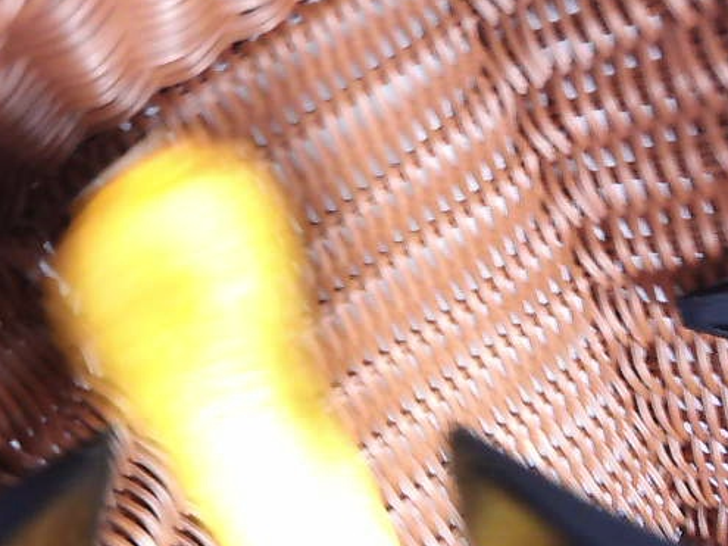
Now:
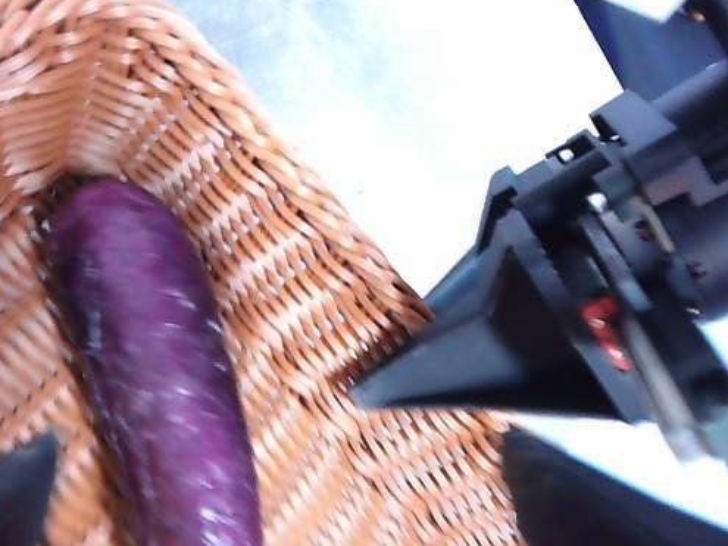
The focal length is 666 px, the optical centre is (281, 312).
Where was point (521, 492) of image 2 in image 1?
on the gripper
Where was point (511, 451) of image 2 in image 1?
on the gripper
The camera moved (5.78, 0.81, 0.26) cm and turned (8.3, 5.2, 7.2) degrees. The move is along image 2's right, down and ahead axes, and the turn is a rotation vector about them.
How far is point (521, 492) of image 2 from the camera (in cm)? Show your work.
Match in image 1: it moves with the camera, so can't triangulate
Depth by eye: about 10.9 cm
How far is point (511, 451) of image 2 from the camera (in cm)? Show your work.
Match in image 1: it moves with the camera, so can't triangulate
Depth by eye: about 11.2 cm
